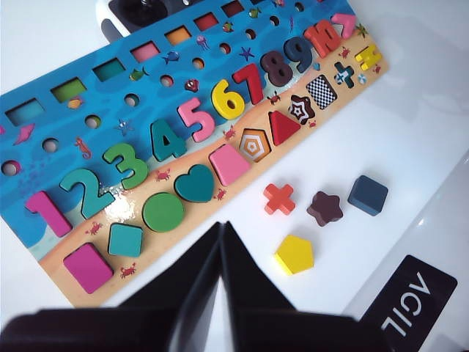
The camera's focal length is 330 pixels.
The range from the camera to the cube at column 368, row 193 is 13.3 inches.
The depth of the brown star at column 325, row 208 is 12.7 inches.
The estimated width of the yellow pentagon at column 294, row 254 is 1.4 inches.
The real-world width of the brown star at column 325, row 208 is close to 1.2 inches.
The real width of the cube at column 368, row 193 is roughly 1.3 inches.
